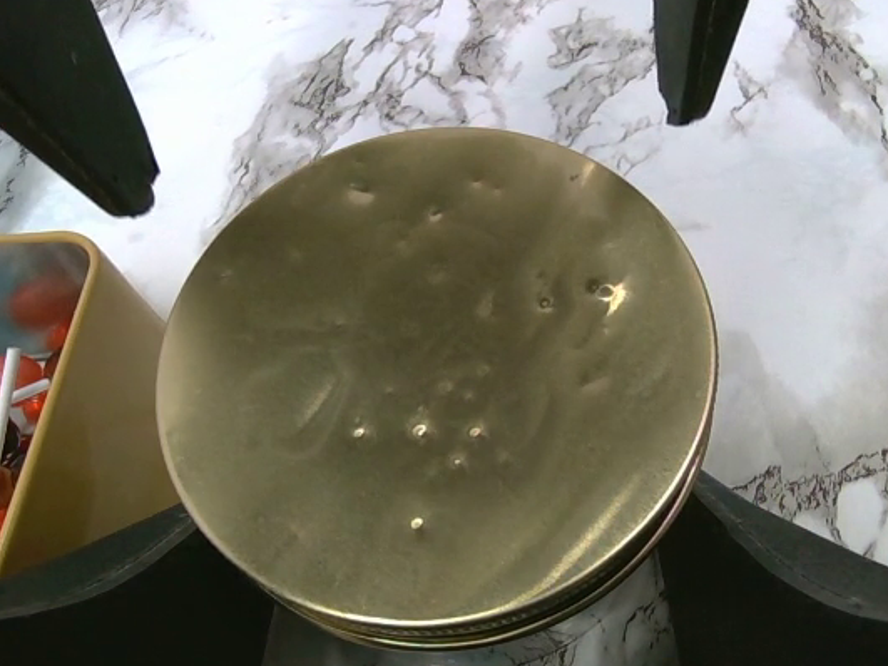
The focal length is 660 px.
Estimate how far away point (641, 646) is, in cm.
13.6
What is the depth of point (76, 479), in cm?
11.9
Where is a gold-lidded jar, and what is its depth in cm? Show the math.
Location: (437, 389)
Edge pixels: (158, 389), (714, 389)
Size in the image = 714 - 158 = 556 px
True size ≈ 7.7 cm
Distance from the camera = focal length × true size / size in the image = 660 × 7.7 / 556 = 9.1 cm
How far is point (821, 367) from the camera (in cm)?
16.5
